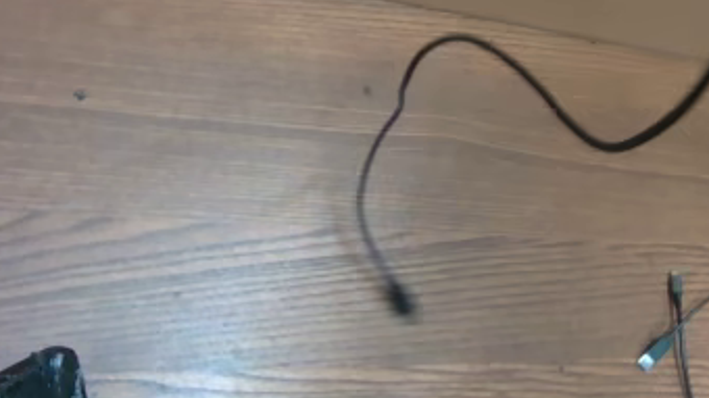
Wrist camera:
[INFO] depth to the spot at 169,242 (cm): 56.9
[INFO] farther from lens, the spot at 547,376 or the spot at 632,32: spot at 632,32
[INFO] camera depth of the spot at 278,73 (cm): 64.9
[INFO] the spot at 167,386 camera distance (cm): 53.5
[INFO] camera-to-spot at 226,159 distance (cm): 60.7
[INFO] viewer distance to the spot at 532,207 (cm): 68.7
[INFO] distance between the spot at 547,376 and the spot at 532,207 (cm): 16.7
